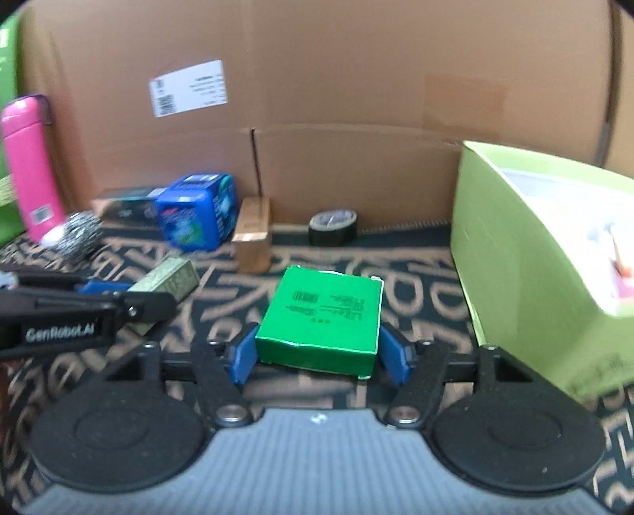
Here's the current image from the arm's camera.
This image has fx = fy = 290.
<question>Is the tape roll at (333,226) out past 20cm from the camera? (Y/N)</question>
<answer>Y.</answer>
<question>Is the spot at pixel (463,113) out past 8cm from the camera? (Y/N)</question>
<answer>Y.</answer>
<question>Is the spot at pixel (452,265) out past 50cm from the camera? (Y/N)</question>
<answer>N.</answer>
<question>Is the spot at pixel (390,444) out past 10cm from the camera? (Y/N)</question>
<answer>N.</answer>
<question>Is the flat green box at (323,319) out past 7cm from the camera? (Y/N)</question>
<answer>Y.</answer>
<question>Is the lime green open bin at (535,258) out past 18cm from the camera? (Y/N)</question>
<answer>N.</answer>
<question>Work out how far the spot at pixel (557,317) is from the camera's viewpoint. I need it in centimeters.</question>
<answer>8.1cm.</answer>
